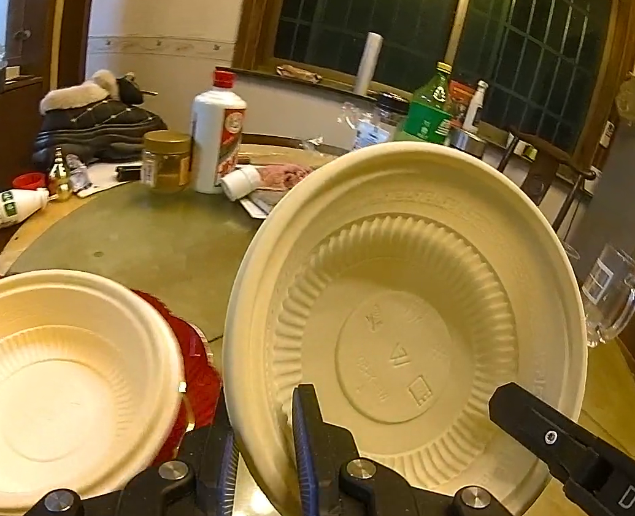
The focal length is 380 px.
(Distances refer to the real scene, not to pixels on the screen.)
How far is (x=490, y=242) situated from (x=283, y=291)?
9.4 centimetres

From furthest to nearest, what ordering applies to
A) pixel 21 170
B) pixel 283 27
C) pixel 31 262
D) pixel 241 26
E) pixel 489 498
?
pixel 283 27 > pixel 241 26 > pixel 21 170 > pixel 31 262 > pixel 489 498

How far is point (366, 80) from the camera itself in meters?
1.55

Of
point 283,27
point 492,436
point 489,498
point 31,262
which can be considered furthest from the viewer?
point 283,27

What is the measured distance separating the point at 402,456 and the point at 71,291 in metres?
0.19

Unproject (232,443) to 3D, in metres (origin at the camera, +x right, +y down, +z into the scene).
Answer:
(-0.021, 0.047, 0.086)

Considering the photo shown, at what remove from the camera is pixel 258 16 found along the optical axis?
146.1cm

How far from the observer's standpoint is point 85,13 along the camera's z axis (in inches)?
47.02

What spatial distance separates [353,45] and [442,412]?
1860 mm

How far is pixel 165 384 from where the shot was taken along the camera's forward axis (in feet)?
0.48

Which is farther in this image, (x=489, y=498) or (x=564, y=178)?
(x=564, y=178)

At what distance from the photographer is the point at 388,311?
15.9 cm

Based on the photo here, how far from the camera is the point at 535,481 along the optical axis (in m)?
0.11

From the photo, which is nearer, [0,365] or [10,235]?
[0,365]

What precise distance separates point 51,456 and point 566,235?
7.301 feet

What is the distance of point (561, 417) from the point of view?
11.6 cm

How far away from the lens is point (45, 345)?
177 millimetres

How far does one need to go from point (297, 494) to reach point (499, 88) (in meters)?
2.09

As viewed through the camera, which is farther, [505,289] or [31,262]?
[31,262]

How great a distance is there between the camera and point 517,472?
12.2 centimetres

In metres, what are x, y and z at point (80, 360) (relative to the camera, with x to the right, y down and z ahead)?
(-0.136, 0.057, 0.182)

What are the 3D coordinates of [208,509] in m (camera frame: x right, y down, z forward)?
(-0.021, 0.052, 0.064)

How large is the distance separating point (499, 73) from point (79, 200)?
1.94m
